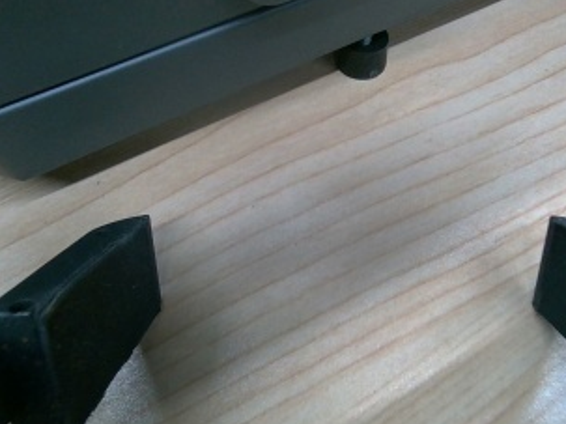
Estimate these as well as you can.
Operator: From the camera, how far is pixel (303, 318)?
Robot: 10.4 cm
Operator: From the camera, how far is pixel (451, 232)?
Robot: 11.2 cm
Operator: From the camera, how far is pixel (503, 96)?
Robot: 13.4 cm
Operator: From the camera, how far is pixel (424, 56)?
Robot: 14.5 cm
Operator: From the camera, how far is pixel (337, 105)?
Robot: 13.5 cm
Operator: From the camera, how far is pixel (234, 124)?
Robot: 13.6 cm
